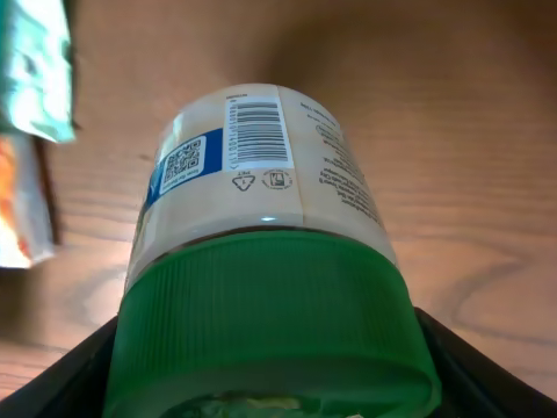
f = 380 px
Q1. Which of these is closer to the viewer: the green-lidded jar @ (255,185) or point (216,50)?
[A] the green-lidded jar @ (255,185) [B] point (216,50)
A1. A

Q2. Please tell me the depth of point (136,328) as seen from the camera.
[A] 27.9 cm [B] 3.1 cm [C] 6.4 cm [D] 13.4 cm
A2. C

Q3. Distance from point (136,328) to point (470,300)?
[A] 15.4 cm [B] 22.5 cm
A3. B

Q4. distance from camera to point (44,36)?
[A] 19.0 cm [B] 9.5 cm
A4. A

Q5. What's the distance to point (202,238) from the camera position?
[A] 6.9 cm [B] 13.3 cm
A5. A

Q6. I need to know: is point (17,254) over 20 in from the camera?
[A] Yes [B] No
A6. B

